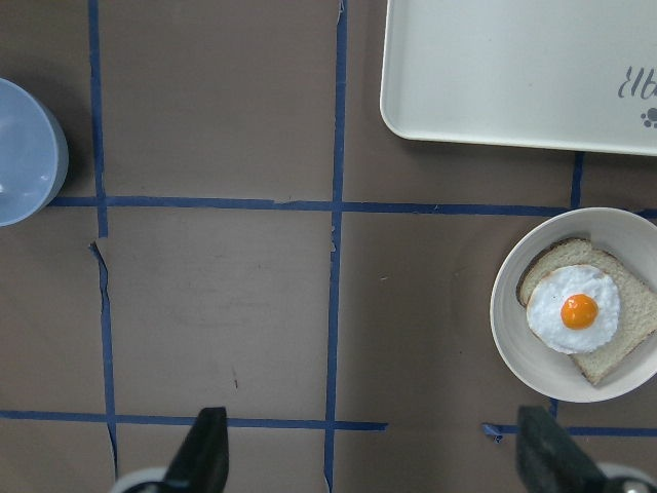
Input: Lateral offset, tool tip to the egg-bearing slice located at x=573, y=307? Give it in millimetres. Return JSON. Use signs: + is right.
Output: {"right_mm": 221}
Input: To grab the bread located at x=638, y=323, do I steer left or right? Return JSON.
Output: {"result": "right"}
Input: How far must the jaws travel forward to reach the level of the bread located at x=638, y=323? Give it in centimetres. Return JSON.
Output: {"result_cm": 31.5}
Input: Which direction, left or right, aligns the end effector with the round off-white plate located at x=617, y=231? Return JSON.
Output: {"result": "right"}
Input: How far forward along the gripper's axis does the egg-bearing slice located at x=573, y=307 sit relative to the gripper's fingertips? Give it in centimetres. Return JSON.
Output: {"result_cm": 30.4}
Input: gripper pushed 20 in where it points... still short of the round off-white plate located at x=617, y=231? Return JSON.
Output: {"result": false}
